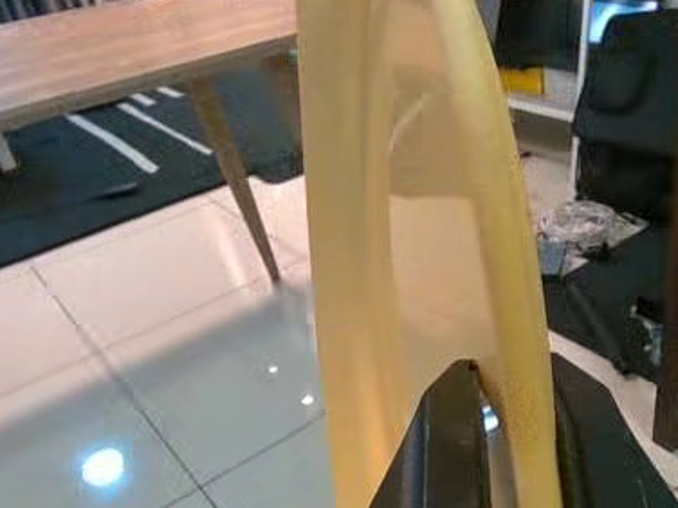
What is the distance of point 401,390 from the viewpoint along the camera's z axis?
165 millimetres

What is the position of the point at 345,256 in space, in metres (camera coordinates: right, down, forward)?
(0.002, 0.001, 0.189)

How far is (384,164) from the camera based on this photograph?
0.498 feet

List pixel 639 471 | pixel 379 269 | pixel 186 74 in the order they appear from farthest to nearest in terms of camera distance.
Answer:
pixel 186 74, pixel 379 269, pixel 639 471

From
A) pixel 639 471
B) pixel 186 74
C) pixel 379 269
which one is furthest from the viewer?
pixel 186 74

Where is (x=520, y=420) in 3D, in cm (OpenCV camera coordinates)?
(1.8, 1.7, 7.1)

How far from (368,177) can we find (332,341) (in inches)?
2.37

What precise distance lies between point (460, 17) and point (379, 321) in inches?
4.36

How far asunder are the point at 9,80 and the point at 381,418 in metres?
0.868

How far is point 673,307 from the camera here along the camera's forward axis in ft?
3.154

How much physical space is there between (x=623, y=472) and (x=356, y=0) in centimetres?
10.8

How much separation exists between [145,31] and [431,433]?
110.2 cm

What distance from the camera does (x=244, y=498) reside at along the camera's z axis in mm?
1157

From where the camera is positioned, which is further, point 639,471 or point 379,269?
point 379,269

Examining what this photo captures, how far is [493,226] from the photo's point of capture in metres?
0.071

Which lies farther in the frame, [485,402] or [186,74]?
[186,74]

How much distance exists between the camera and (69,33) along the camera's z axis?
116.0cm

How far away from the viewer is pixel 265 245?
1684 millimetres

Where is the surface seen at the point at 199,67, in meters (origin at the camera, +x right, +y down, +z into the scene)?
(-0.160, -0.217, 0.885)

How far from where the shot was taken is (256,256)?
1874 millimetres

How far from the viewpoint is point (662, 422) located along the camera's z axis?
107.4 cm
